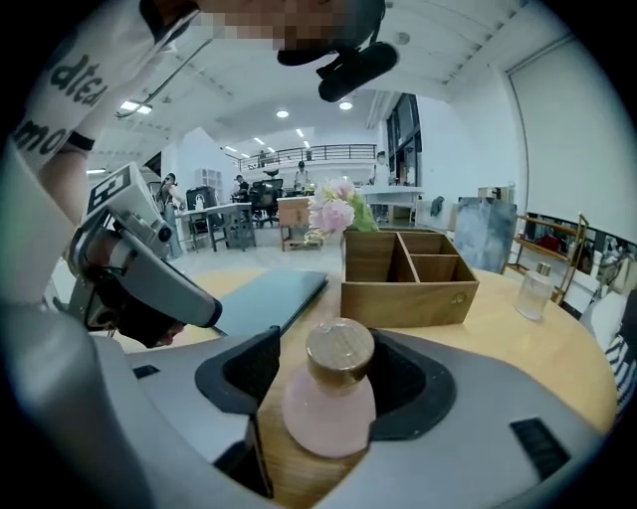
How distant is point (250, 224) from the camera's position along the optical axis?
8.349 feet

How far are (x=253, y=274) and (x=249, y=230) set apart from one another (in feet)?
8.34

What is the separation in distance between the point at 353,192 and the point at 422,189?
3099mm

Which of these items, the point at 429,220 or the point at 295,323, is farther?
the point at 429,220

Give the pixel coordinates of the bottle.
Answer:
[329,398]

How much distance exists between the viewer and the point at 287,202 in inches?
79.05

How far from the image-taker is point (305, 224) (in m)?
2.07

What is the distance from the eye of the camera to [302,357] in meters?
0.15

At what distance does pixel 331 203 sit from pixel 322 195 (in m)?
0.03

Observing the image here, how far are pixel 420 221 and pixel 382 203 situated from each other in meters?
0.94

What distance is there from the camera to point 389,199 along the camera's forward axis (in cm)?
286.5

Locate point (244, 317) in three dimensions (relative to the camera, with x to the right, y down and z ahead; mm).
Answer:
(-118, 98, 206)

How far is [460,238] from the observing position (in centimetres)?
138.8

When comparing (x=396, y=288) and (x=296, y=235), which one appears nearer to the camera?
(x=396, y=288)

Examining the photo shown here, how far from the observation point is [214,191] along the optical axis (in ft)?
9.77

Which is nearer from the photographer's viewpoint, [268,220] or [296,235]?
[296,235]

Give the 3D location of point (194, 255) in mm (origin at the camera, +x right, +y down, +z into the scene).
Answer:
(-2268, 33, 2217)

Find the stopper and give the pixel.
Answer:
(339, 349)

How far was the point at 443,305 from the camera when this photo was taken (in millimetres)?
157
